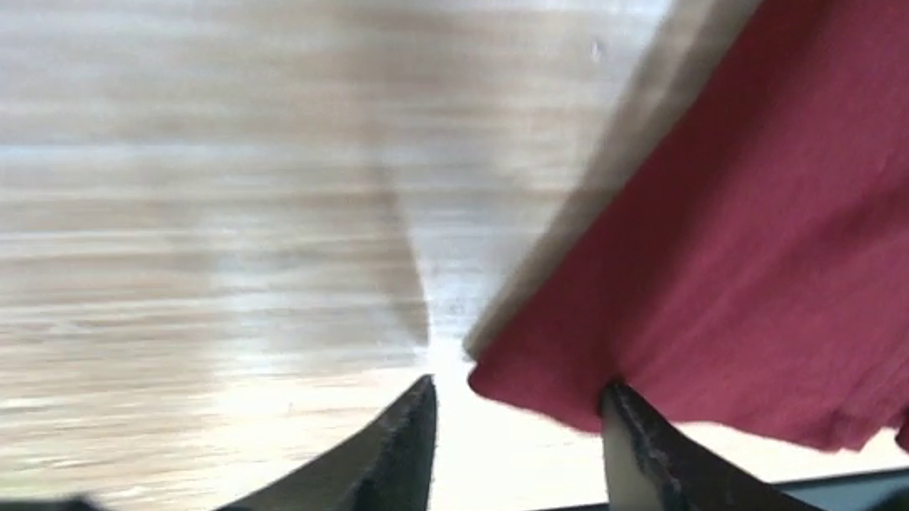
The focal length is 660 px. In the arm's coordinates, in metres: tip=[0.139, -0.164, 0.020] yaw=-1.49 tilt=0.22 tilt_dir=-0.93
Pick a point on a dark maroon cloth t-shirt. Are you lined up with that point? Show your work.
Dark maroon cloth t-shirt: pixel (829, 263)
Going straight down, the gripper lands at: (515, 358)
Offset right in the image ≈ 0.071 m
Offset up in the image ≈ 0.022 m
Image right, in the arm's axes = (cos(yaw), sin(yaw)) = (cos(-1.49), sin(-1.49)) = (0.081, -0.997)
Image up, in the arm's axes = (-sin(yaw), cos(yaw)) = (0.997, 0.081)
Move = offset right × image right + offset up × image up = 0.071 × (0.081, -0.997) + 0.022 × (0.997, 0.081) = (0.028, -0.069) m
New position = tip + move = (0.139, -0.164) + (0.028, -0.069) = (0.167, -0.233) m
Distance to move = √(0.028² + (-0.069)²) = 0.074 m
Lined up (within 0.02 m)? 0.074 ≥ 0.02, so no
